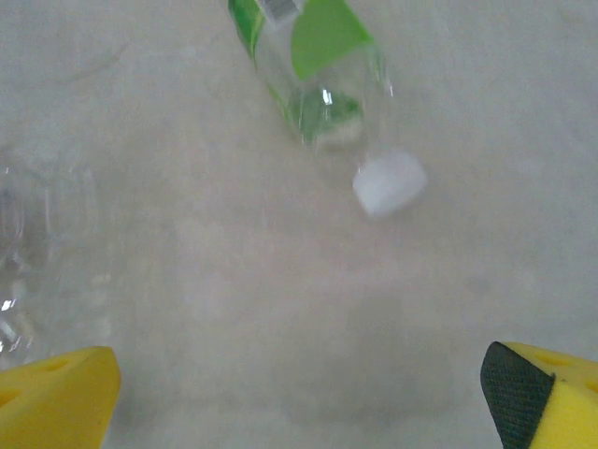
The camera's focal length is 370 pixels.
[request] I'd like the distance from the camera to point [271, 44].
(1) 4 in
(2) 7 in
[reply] (2)
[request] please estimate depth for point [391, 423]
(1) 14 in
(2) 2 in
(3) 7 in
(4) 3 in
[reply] (3)
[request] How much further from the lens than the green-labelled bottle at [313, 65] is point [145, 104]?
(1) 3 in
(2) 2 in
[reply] (1)
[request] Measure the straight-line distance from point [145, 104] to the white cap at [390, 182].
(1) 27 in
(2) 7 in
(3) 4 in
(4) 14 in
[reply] (2)
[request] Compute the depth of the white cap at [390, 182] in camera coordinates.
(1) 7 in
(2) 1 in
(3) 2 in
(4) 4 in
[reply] (1)
